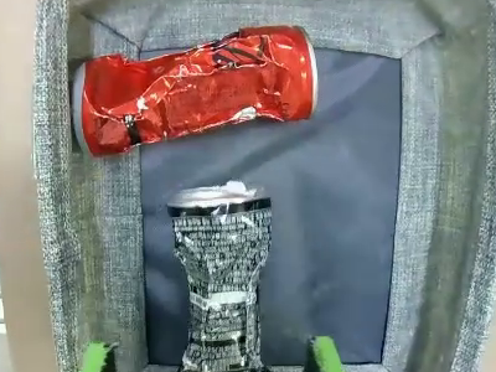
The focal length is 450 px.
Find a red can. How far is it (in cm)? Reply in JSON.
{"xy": [196, 89], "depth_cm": 21.5}
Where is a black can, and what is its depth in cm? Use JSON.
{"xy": [221, 298], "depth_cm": 23.0}
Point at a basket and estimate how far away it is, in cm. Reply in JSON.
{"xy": [84, 172], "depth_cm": 24.6}
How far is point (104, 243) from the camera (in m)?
0.271
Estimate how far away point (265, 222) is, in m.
0.231
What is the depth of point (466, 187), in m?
0.220
